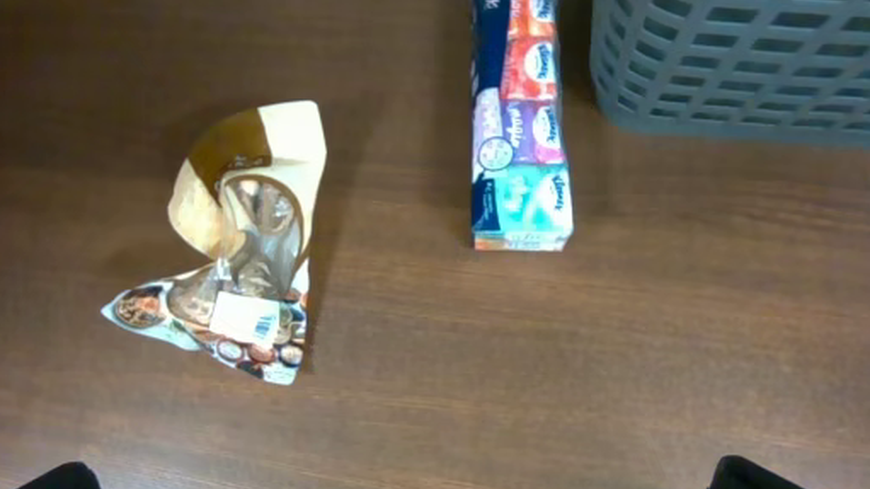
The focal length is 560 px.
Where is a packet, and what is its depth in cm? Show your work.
Location: (225, 310)
Edges: (197, 349), (287, 103)
Apparent size = √((287 − 197)² + (349 − 103)²) = 262 px
Physical size ≈ 19.9 cm
Depth = focal length × physical size ÷ apparent size = 560 × 19.9 ÷ 262 = 42.5 cm
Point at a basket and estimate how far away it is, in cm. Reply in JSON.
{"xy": [785, 65], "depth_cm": 34.6}
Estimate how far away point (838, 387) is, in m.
0.409
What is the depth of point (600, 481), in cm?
40.7
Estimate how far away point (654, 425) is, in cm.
41.3
